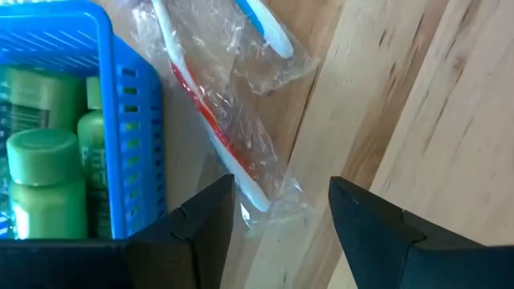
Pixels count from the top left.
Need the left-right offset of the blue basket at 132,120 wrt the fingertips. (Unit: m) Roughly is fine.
0.06 metres to the left
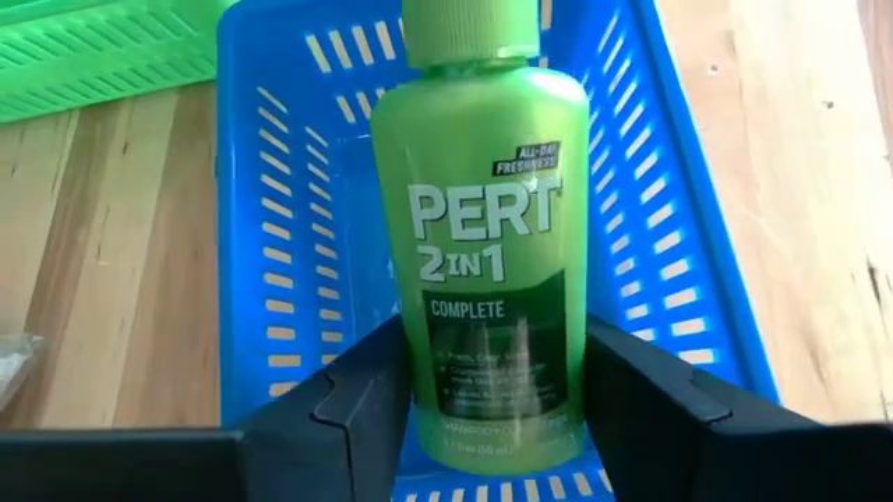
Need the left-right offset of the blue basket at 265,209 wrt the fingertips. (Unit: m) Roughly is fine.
0.06 metres to the left
